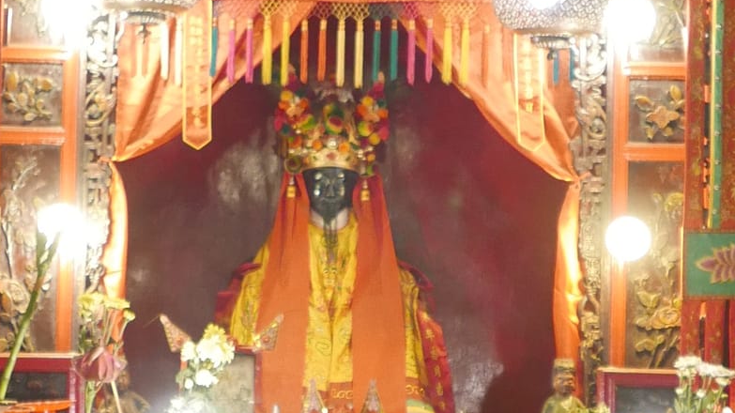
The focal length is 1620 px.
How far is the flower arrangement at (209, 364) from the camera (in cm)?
425.4
